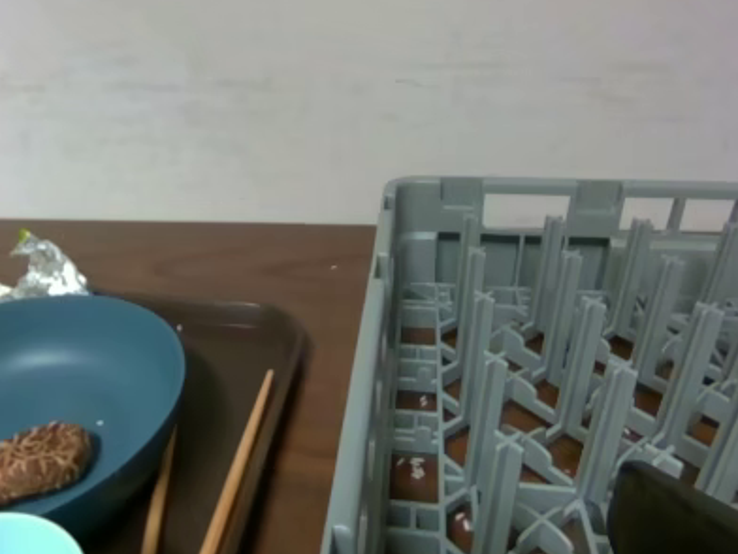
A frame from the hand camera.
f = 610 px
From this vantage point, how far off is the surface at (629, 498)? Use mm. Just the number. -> 89
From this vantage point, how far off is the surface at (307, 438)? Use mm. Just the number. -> 352
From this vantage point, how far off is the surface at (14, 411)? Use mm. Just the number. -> 356
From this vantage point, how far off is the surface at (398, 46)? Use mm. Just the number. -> 551
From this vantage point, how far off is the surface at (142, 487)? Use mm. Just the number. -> 310
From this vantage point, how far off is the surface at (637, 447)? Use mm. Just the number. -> 323
